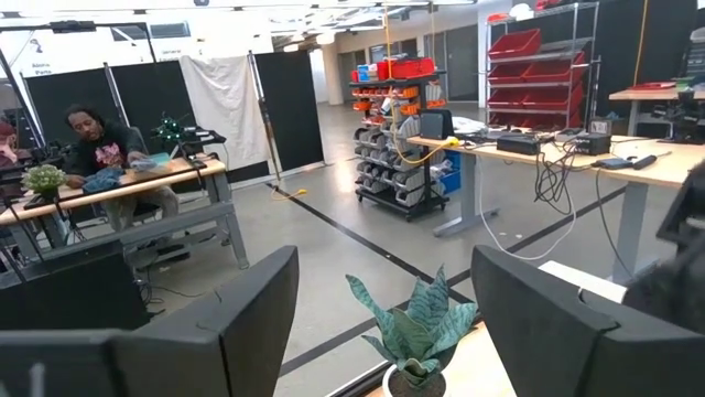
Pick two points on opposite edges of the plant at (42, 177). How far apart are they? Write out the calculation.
Real span ≈ 15.5 cm
Edges: (40, 165), (46, 191)
Apparent span = sqrt((46 - 40)^2 + (191 - 165)^2) = 27 px
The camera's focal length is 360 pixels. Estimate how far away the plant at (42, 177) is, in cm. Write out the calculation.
Depth = focal length * real span / apparent span = 360 * 15.5 / 27 = 206.7 cm
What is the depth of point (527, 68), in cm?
473.1
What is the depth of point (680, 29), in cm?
368.1
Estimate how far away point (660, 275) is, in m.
0.25
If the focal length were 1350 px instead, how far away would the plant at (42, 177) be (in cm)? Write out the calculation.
Depth = focal length * real span / apparent span = 1350 * 15.5 / 27 = 775.0 cm
